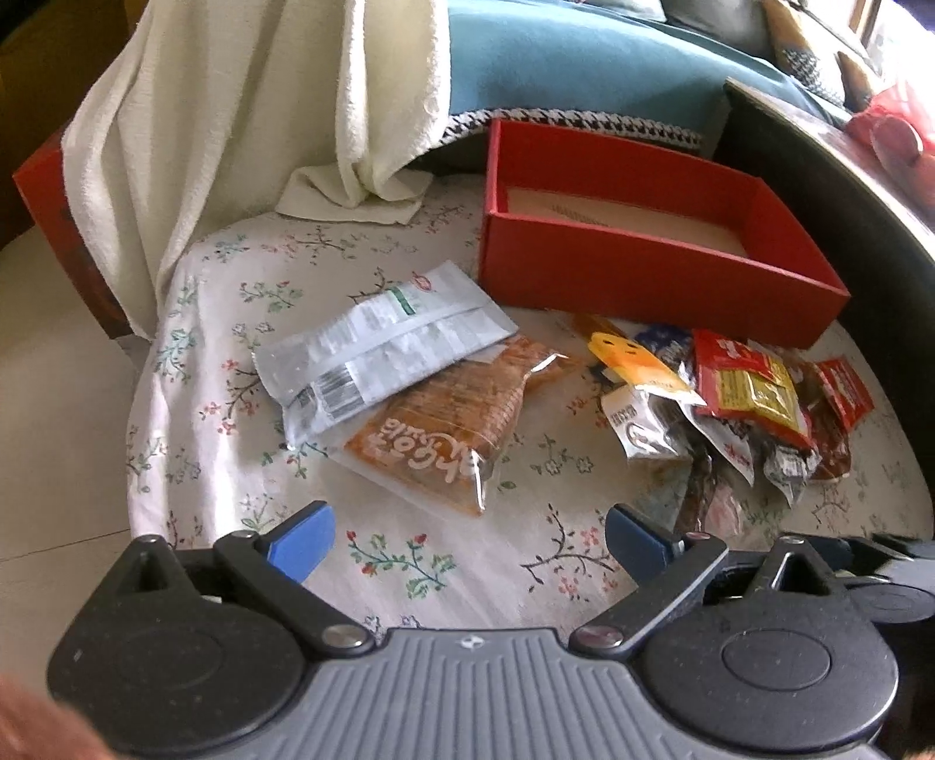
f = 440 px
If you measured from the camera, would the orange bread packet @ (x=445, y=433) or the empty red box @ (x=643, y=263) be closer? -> The orange bread packet.
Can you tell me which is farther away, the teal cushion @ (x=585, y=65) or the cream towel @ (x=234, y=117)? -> The teal cushion.
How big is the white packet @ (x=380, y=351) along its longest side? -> 14.0 centimetres.
